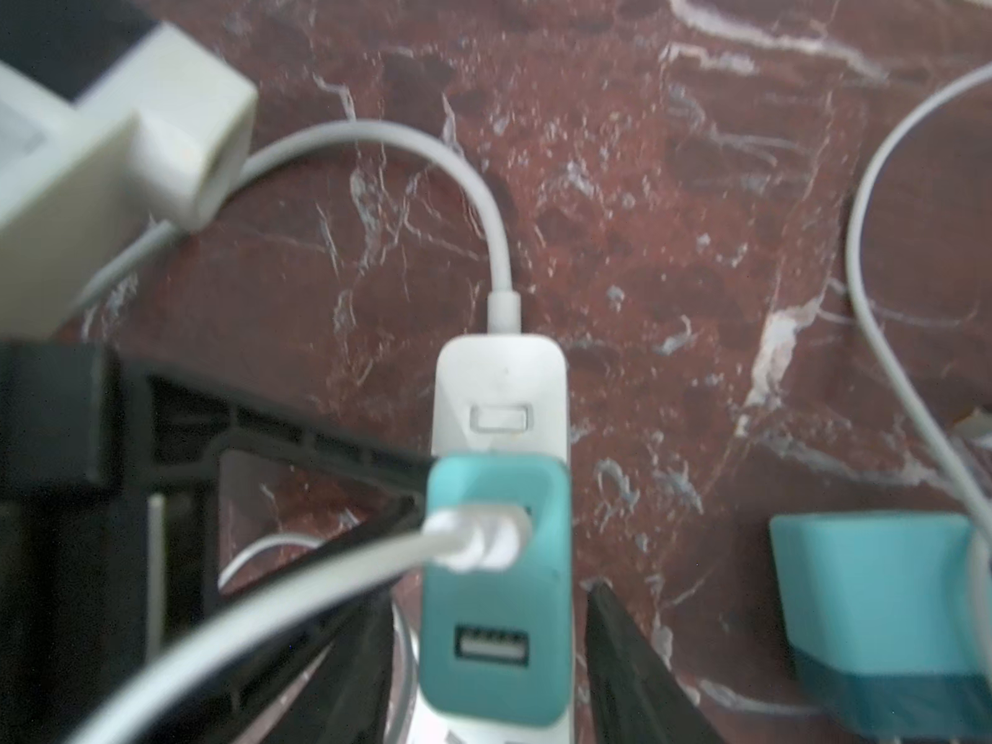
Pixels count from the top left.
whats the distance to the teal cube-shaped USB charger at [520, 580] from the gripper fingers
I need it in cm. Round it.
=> ~2 centimetres
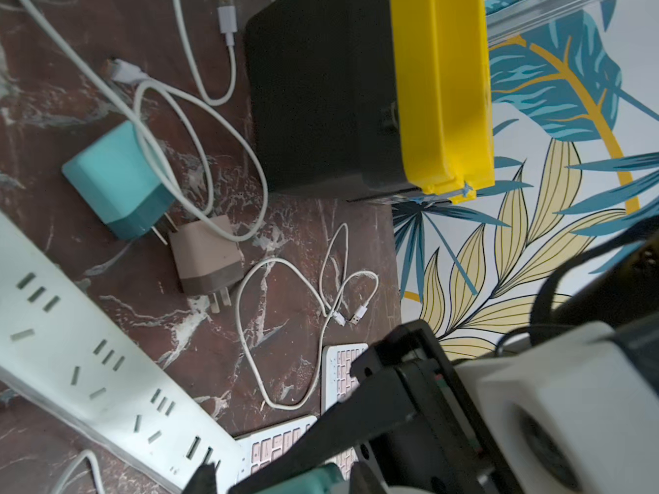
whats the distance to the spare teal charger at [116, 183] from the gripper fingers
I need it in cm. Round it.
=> ~15 centimetres
